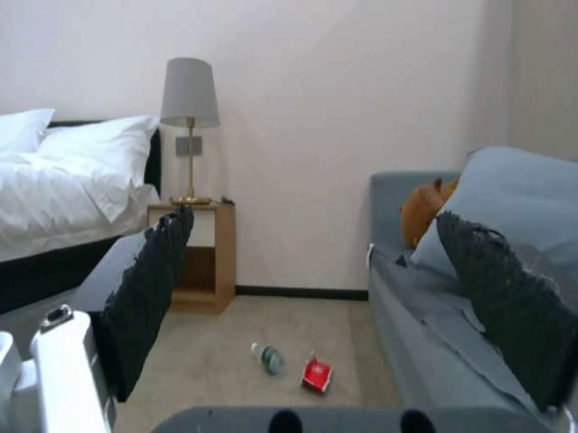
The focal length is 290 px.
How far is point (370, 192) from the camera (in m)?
1.648
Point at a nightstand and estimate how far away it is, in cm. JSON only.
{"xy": [205, 286], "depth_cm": 168.6}
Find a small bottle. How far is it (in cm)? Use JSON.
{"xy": [270, 356], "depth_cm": 104.4}
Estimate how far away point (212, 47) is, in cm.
184.8
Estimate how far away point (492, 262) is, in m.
0.091
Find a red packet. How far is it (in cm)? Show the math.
Position in the image: (318, 371)
Edges: (304, 368), (330, 379)
Size in pixels = √((330 − 304)² + (379 − 368)²) = 28 px
Physical size ≈ 9.1 cm
Depth = focal length × physical size ÷ size in pixels = 290 × 9.1 ÷ 28 = 94.2 cm
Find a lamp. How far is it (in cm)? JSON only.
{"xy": [189, 100], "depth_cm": 154.5}
